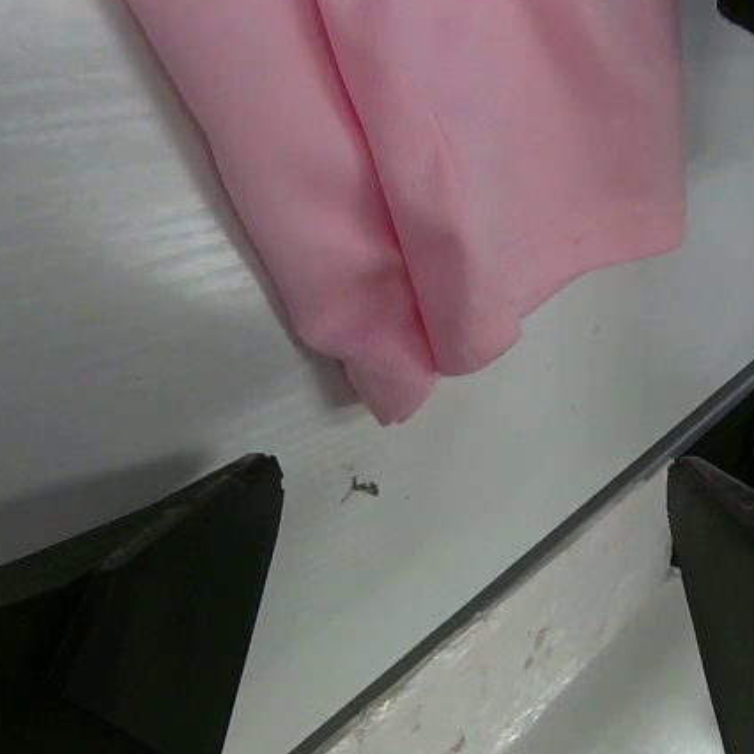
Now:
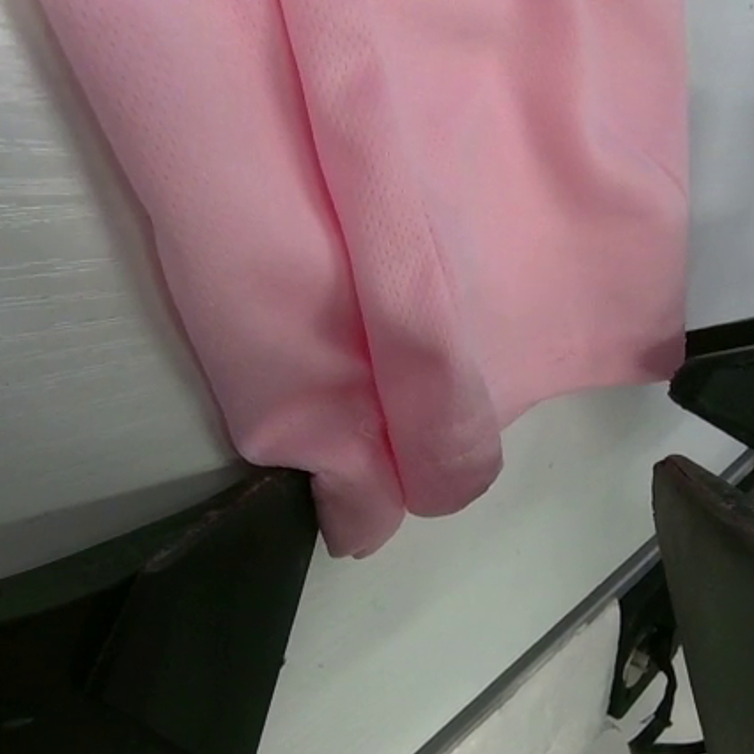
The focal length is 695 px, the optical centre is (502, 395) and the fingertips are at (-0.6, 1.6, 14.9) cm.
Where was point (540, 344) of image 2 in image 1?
[558, 227]
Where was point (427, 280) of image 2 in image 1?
[438, 171]
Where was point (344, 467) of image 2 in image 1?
[379, 348]
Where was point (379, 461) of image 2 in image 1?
[411, 336]
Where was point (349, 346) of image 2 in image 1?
[381, 235]
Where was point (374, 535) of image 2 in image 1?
[411, 401]
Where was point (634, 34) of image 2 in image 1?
out of view
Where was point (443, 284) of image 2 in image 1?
[453, 172]
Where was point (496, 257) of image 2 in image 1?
[510, 141]
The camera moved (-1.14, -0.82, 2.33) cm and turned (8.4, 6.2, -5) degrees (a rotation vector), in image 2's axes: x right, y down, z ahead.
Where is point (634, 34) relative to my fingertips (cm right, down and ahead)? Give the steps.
Match in image 1: out of view, so can't triangulate
Estimated depth: about 18.9 cm
Right of the camera = (x - centre x) * depth / focal length = (634 - 502) * 18.9 / 695 = 3.6 cm
Down from the camera = (y - centre y) * depth / focal length = (34 - 395) * 18.9 / 695 = -9.8 cm
From the fingertips = (right, down, depth) - fingertips = (3.6, -9.8, 18.9) - (-0.6, 1.6, 14.9) = (4.2, -11.4, 4.0) cm
Between the fingers? no
